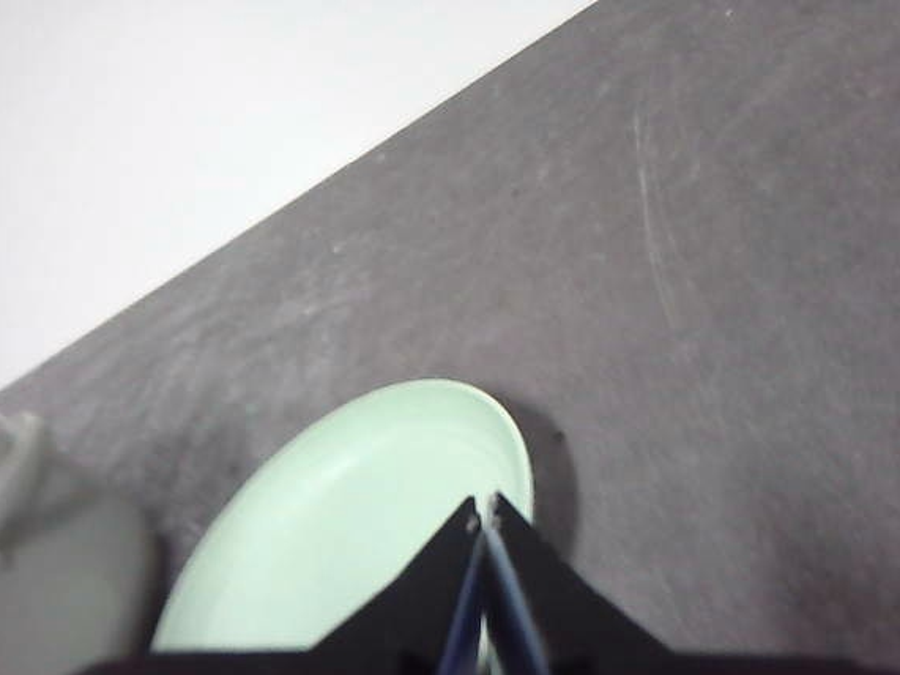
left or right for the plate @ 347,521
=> left
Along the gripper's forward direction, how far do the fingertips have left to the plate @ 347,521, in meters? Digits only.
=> 0.185
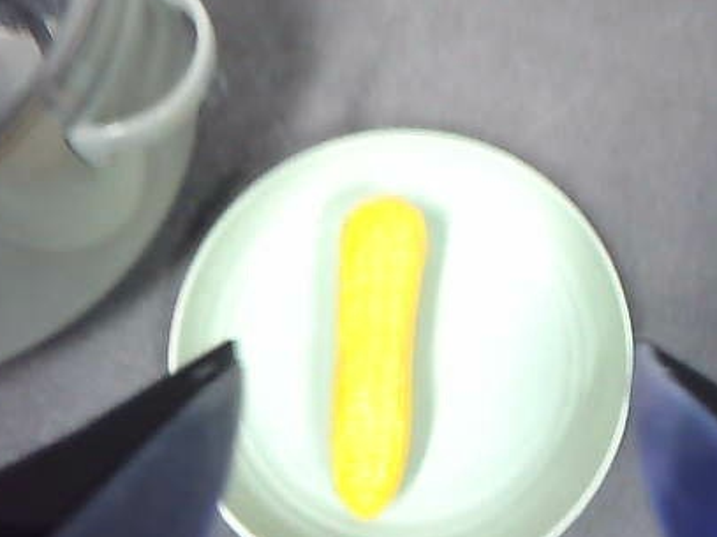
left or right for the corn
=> left
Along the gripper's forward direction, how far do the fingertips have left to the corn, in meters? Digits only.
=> 0.168
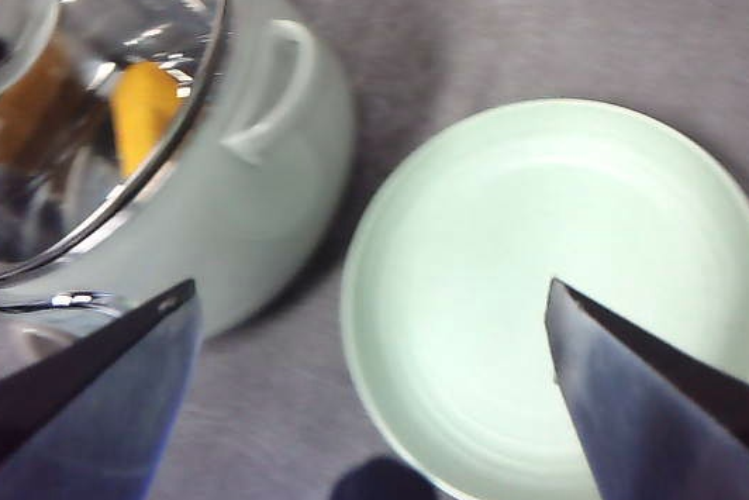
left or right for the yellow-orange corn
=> left
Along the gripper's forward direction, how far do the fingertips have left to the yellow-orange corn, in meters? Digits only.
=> 0.268
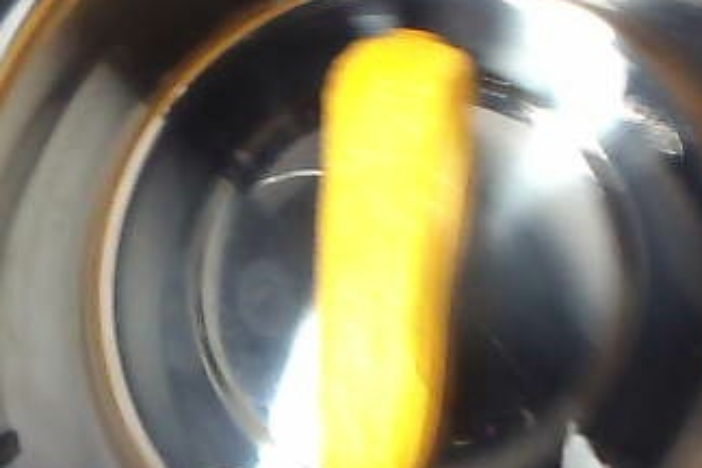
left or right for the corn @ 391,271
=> right
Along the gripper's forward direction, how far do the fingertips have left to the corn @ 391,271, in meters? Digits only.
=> 0.111
